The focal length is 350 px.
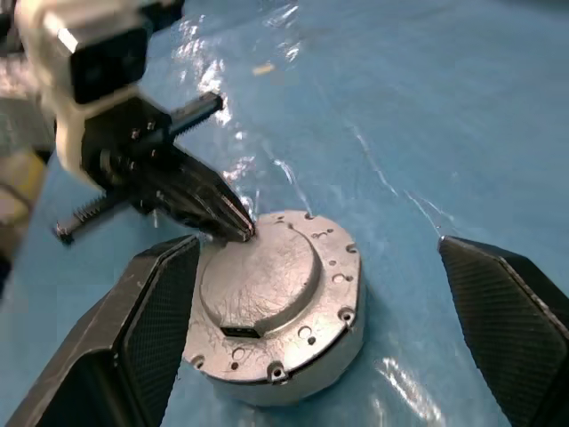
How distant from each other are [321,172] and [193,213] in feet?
0.389

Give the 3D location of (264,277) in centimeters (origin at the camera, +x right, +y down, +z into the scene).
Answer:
(-0.8, 2.5, 14.6)

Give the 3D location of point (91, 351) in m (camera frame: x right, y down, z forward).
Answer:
(-0.031, 0.022, 0.057)

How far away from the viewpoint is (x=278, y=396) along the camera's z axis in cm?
13.1

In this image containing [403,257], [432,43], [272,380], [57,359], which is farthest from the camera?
[432,43]

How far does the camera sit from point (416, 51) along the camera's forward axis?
0.338m

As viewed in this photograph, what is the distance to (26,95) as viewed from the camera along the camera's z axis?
19.2 centimetres

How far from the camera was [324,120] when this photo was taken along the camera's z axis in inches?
11.57

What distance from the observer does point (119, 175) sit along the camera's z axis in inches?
6.90

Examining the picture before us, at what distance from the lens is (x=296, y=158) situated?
0.269 m

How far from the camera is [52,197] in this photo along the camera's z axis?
31.8 cm

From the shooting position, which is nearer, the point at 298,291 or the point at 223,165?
the point at 298,291

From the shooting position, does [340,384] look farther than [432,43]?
No

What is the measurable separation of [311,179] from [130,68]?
0.136m

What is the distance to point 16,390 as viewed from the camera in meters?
0.186

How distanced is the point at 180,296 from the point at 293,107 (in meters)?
0.267

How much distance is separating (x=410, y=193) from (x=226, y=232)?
124 millimetres

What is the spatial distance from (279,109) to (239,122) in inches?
1.54

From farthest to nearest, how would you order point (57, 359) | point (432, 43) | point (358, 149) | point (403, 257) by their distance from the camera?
point (432, 43)
point (358, 149)
point (403, 257)
point (57, 359)

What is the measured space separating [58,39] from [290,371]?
0.150 meters

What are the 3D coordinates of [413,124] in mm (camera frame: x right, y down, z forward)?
(99, -70, 264)

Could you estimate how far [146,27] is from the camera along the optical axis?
144 millimetres

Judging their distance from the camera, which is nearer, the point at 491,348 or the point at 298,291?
the point at 491,348
